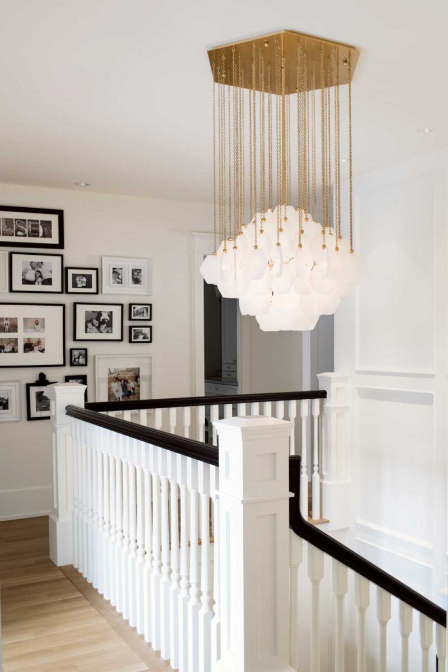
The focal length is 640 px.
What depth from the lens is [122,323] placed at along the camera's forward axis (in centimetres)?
571

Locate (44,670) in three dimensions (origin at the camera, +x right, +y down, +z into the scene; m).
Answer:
(-0.76, 1.41, 2.71)

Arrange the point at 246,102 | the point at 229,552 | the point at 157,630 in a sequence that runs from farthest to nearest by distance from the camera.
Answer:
the point at 246,102
the point at 157,630
the point at 229,552

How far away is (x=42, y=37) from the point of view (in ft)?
8.90

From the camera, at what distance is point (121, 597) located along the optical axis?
128 inches

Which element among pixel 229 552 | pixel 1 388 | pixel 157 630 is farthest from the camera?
pixel 1 388

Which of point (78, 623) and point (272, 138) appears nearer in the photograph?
point (78, 623)

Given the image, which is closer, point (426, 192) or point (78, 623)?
point (78, 623)

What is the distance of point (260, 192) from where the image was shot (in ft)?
18.5

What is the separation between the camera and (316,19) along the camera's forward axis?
258 cm

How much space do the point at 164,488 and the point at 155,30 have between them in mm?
1915

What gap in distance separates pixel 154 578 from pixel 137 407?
156 centimetres

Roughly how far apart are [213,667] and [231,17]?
7.87 feet

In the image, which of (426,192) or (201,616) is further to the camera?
(426,192)

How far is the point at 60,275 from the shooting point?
545cm

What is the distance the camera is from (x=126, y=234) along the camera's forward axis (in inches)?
226

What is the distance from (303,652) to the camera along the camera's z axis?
12.3ft

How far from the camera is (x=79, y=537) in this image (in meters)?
3.90

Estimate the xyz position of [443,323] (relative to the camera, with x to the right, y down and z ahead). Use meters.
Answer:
(1.48, -0.08, 4.34)

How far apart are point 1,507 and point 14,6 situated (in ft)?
13.0

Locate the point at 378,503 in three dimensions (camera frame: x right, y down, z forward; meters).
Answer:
(1.18, 1.27, 4.89)

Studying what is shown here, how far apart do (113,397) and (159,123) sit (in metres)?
2.64

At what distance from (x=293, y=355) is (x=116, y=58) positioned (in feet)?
14.3
